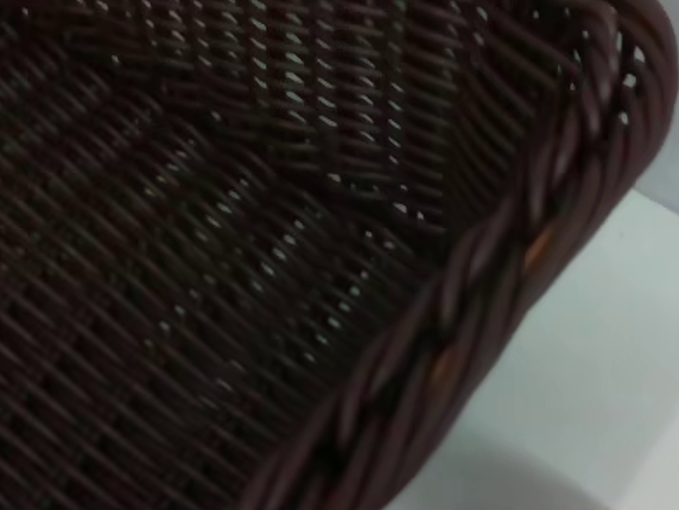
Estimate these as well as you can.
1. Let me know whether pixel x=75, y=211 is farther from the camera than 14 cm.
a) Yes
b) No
a
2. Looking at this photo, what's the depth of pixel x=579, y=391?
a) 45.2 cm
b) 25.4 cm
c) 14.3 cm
b
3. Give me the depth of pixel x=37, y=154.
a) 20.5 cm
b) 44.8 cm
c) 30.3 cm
c
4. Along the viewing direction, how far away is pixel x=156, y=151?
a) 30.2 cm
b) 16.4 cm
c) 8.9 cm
a
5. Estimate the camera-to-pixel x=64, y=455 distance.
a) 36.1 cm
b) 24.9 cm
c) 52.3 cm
b
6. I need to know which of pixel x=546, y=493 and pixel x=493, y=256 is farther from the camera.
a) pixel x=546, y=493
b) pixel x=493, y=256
a
